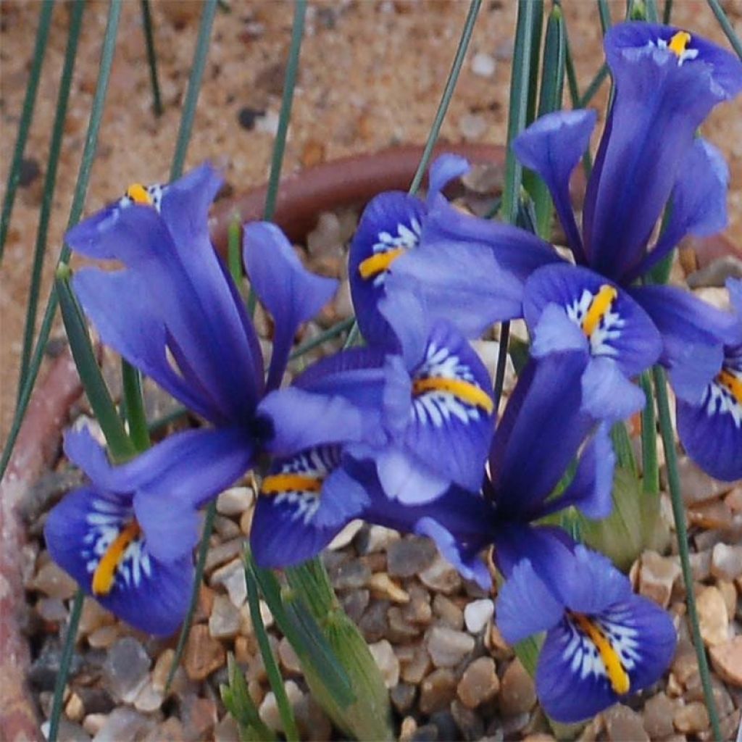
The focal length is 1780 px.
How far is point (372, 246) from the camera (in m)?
0.27
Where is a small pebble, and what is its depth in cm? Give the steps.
Pixel: (126, 669)
Endpoints: (123, 701), (129, 637)
Span in pixels = √((129 - 123)² + (701 - 637)²) = 64 px
Actual span ≈ 1.2 cm
Depth = focal length × actual span / span in pixels = 1780 × 1.2 / 64 = 33.4 cm
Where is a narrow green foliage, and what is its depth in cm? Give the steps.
Pixel: (550, 106)
Endpoints: (541, 235), (556, 6)
Span in pixels = √((556 - 541)² + (235 - 6)²) = 229 px
Actual span ≈ 3.6 cm
Depth = focal length × actual span / span in pixels = 1780 × 3.6 / 229 = 28.0 cm
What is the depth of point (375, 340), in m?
0.26
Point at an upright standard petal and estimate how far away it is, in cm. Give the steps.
Pixel: (178, 295)
Endpoints: (133, 203), (238, 419)
Span in pixels = √((238 - 133)² + (419 - 203)²) = 240 px
Actual span ≈ 3.5 cm
Depth = focal length × actual span / span in pixels = 1780 × 3.5 / 240 = 26.0 cm
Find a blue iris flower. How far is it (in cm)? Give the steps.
Pixel: (194, 369)
Endpoints: (143, 625), (220, 180)
Span in pixels = √((220 - 143)² + (625 - 180)²) = 452 px
Actual span ≈ 6.4 cm
Depth = focal length × actual span / span in pixels = 1780 × 6.4 / 452 = 25.2 cm
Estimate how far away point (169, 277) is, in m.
0.26
